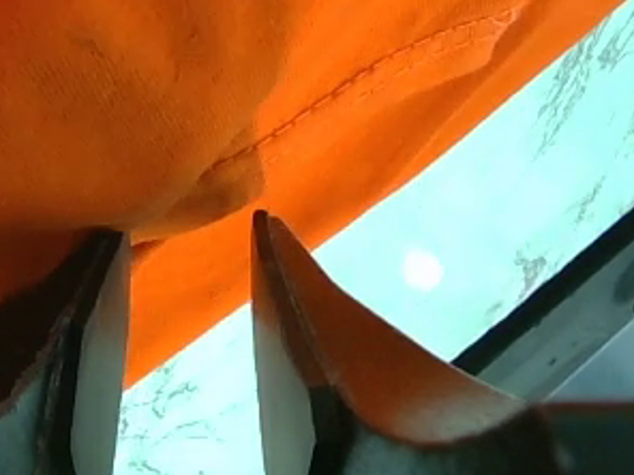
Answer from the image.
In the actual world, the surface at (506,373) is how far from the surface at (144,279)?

About 297 millimetres

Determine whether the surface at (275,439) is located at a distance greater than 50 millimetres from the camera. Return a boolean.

True

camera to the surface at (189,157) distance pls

About 116 millimetres

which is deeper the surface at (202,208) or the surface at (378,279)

The surface at (378,279)

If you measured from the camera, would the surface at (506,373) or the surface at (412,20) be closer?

The surface at (412,20)

